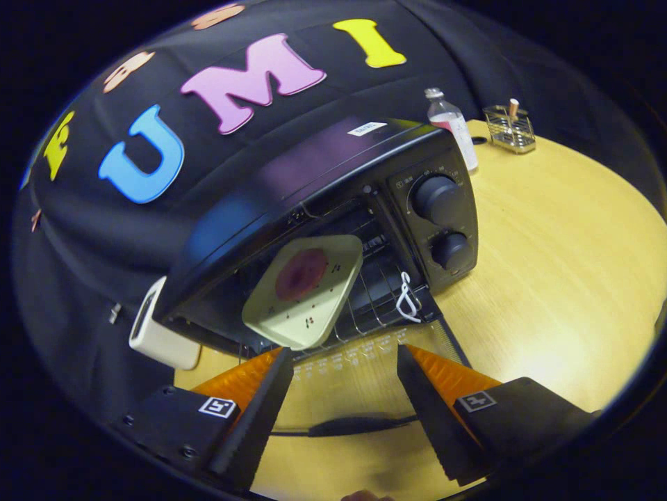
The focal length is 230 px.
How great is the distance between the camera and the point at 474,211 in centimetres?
15.5

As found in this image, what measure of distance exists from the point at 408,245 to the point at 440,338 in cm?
12.9

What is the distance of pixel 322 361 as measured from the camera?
25.9 centimetres

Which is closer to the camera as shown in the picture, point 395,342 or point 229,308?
point 395,342

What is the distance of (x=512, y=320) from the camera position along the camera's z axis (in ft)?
0.57

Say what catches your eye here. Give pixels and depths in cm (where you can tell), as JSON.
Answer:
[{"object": "pale wooden counter", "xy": [549, 265]}, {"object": "wire holder", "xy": [510, 128]}, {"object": "plate", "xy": [304, 289]}, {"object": "white hook-like clip", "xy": [405, 298], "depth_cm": 20.5}, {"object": "toaster oven", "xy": [334, 209], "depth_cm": 13.8}, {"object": "wire rack", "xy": [376, 298]}]

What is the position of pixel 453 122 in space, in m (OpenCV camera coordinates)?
(0.192, -0.243, 0.276)

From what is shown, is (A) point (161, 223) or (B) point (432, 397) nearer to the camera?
(B) point (432, 397)

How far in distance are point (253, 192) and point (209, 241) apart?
0.07 meters

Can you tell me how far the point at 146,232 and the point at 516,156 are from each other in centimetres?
107.3

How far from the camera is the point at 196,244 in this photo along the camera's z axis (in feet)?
0.73

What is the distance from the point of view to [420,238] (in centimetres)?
16.7

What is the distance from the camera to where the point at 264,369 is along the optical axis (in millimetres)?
111

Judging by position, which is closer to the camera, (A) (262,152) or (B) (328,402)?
(B) (328,402)

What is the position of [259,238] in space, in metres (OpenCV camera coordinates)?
(-0.047, -0.009, 0.141)

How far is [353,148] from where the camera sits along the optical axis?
5.97 inches

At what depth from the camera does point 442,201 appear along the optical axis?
13.2 cm

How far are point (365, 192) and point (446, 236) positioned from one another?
8.5 centimetres
